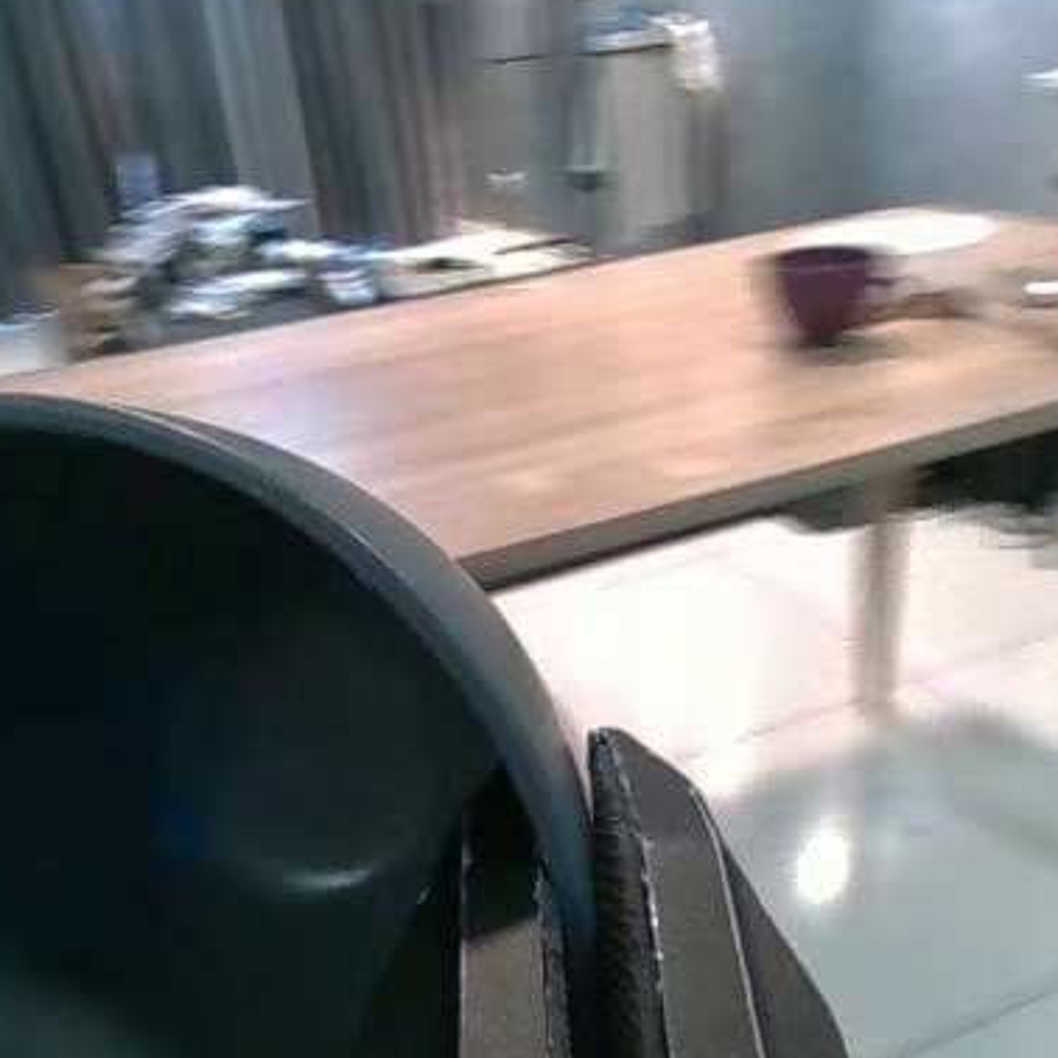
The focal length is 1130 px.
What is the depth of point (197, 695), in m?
0.150
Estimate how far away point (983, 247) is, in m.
0.973
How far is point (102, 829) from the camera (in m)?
0.150
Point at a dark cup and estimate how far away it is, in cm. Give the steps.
Location: (827, 284)
Edges: (785, 302), (889, 281)
Span in pixels = √((889 - 785)² + (302 - 281)²) = 106 px
Physical span ≈ 7.4 cm
Distance from the camera = focal length × physical span / span in pixels = 1130 × 7.4 / 106 = 78.9 cm
